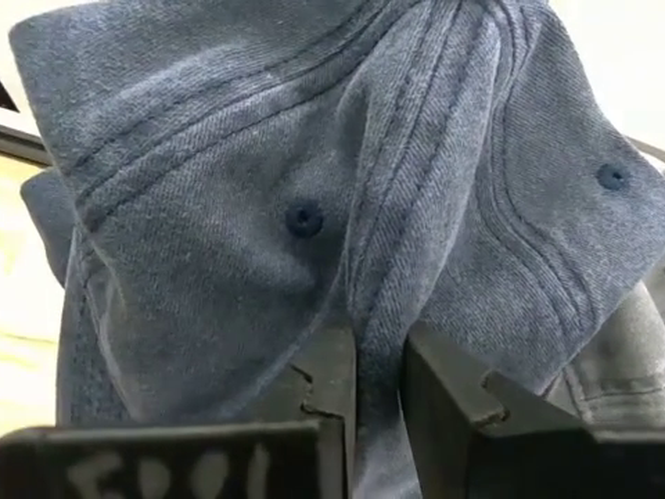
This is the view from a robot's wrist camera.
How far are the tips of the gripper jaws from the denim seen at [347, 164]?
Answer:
I'd put it at 0.04 meters.
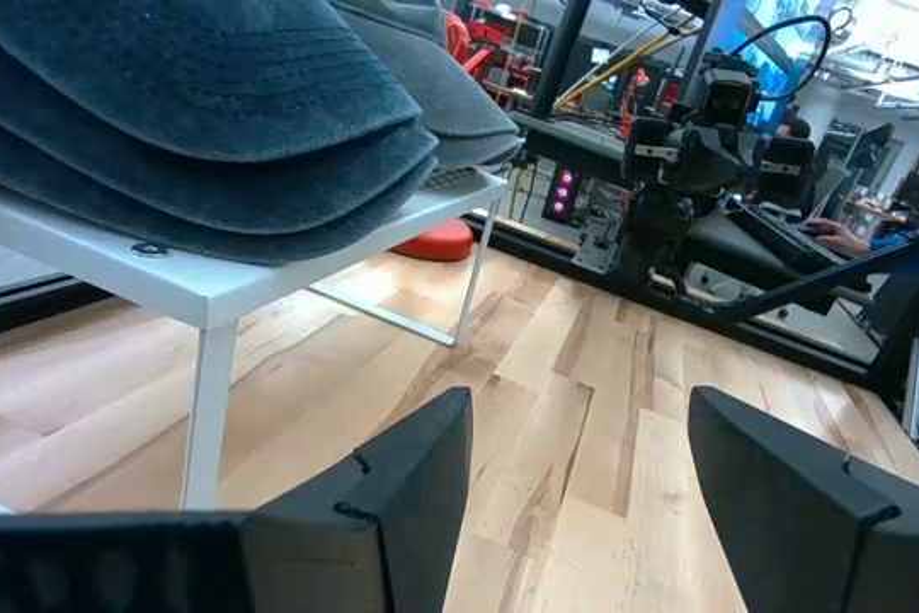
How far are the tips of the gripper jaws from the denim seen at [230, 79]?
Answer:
I'd put it at 0.17 meters.
